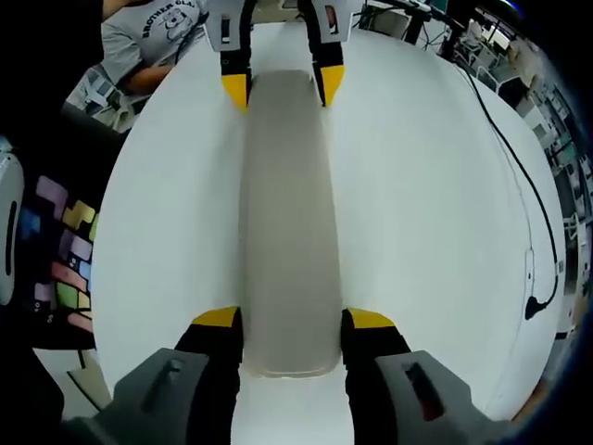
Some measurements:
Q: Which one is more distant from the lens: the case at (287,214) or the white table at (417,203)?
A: Probably the white table.
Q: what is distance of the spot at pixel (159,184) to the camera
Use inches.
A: It's roughly 5.7 in from the lens.
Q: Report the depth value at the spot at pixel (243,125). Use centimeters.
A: I'd say 15.8 cm.
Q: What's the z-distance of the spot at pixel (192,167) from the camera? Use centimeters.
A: Maybe 14.8 cm.
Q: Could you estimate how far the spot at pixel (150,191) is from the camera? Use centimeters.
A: I'd say 14.4 cm.
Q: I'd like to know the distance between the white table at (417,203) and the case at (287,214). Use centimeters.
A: Around 11.1 cm.
